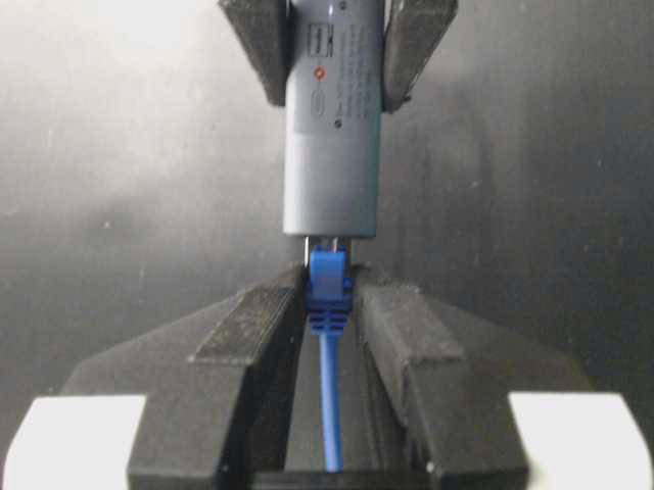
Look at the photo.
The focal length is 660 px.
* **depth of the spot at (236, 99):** 26.9 cm
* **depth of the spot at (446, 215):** 25.0 cm
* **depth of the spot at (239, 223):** 25.7 cm
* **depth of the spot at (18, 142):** 27.1 cm
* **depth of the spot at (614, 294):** 23.8 cm
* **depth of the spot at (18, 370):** 24.8 cm
